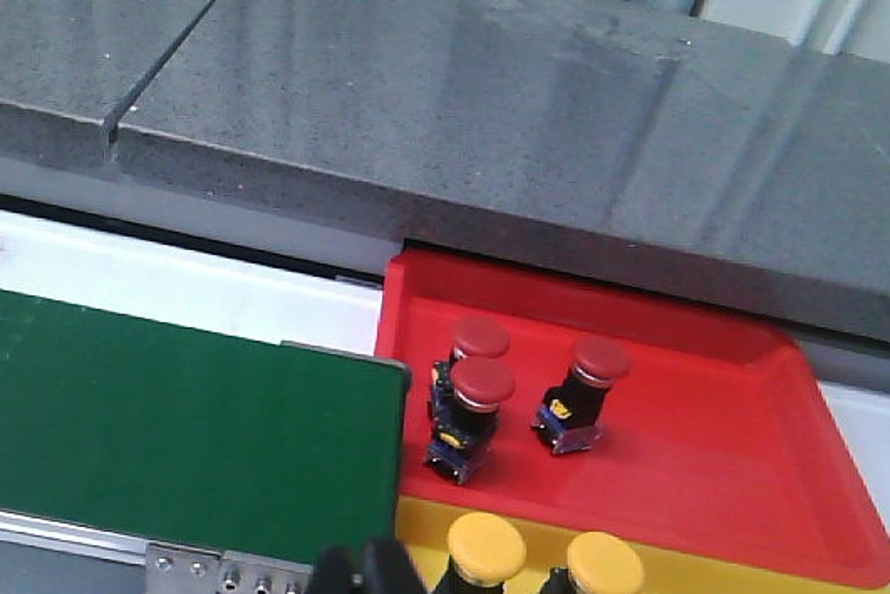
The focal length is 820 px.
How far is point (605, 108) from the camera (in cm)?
78.0
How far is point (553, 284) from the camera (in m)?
0.637
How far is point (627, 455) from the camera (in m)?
0.564
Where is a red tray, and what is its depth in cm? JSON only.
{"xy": [723, 462], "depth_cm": 57.6}
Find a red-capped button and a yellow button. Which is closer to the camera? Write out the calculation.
Red-capped button: at (481, 336), depth: about 50.9 cm
Yellow button: at (488, 549), depth: about 38.8 cm
Depths: 38.8 < 50.9
Closer to the camera: yellow button
